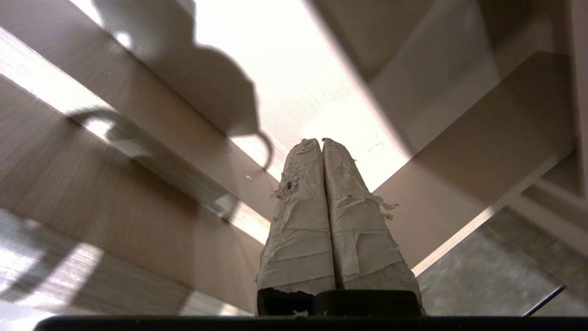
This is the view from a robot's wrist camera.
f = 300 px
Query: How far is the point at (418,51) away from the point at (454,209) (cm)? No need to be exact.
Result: about 18 cm
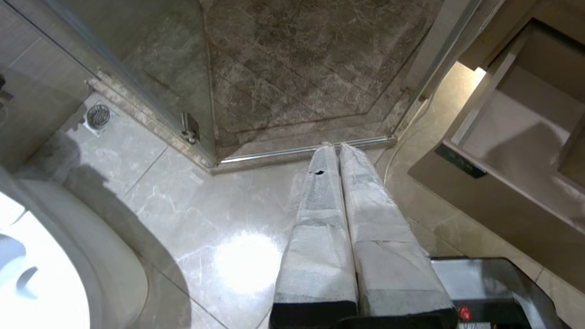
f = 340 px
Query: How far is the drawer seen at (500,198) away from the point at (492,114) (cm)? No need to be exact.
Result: about 30 cm
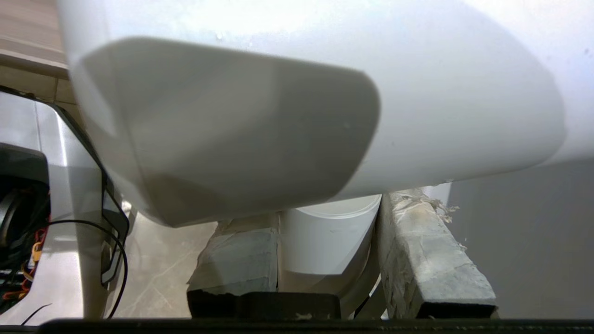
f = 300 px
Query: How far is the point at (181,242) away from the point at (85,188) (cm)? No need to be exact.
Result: about 37 cm
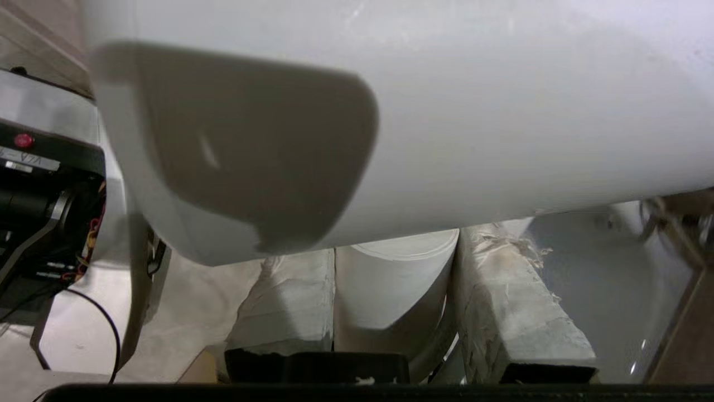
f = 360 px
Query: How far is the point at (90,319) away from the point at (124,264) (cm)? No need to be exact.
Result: about 13 cm
